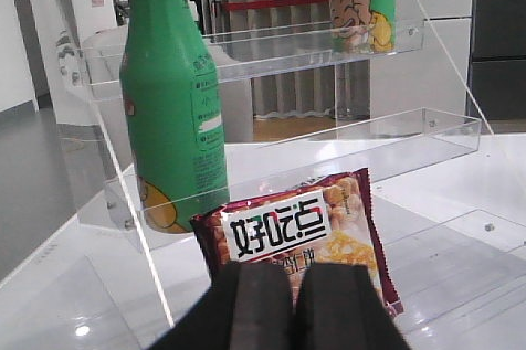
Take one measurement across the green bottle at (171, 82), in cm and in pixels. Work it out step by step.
Physical size ≈ 6.4 cm
Edges: (121, 89), (217, 77)
Size in pixels = sqrt((217 - 121)^2 + (89 - 77)^2) = 97 px
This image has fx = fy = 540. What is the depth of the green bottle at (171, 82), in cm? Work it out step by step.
Depth = focal length * physical size / size in pixels = 540 * 6.4 / 97 = 35.6 cm
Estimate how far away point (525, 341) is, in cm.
41.1
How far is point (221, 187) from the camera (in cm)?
39.6
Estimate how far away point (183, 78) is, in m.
0.355
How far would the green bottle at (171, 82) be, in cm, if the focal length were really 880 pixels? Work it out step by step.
Depth = focal length * physical size / size in pixels = 880 * 6.4 / 97 = 58.1 cm
